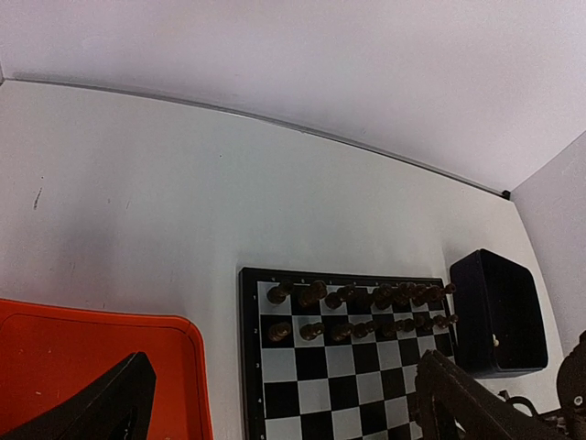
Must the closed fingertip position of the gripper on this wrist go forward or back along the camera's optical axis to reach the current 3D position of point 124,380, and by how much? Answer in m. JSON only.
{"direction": "back", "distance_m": 0.018}

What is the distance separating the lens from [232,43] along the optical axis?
0.360 meters

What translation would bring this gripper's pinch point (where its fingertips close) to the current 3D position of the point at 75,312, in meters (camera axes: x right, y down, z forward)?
(-0.148, 0.016, 0.087)

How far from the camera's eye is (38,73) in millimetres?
335

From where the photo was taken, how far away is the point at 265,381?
0.244m

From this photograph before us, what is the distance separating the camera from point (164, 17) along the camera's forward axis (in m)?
0.315

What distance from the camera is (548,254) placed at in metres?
0.573

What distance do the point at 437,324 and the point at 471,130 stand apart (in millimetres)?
386

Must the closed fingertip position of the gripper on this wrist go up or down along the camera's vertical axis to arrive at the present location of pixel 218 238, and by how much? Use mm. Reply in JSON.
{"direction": "up", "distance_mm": 28}

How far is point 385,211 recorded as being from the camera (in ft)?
1.449

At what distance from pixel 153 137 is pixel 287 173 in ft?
0.581

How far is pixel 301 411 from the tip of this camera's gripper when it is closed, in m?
0.191

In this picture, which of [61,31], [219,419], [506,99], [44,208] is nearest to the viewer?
[219,419]

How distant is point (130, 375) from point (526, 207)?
2.962 ft

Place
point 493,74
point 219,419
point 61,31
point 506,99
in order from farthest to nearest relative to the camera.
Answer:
1. point 506,99
2. point 493,74
3. point 61,31
4. point 219,419

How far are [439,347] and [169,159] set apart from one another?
0.399 m

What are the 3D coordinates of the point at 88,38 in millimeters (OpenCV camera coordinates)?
(-261, -236, 313)

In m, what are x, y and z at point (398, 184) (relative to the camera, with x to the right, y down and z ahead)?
(0.188, -0.050, 0.490)

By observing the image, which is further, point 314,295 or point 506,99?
point 506,99

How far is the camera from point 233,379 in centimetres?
24.9

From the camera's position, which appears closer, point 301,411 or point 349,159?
point 301,411

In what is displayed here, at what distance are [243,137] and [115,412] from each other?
0.377m

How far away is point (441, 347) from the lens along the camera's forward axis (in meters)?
0.331

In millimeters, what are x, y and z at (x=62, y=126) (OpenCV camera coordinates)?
(-274, -110, 308)

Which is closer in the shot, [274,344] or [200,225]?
[274,344]

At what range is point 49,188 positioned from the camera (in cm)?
26.7

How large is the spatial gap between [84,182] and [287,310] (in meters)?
0.251
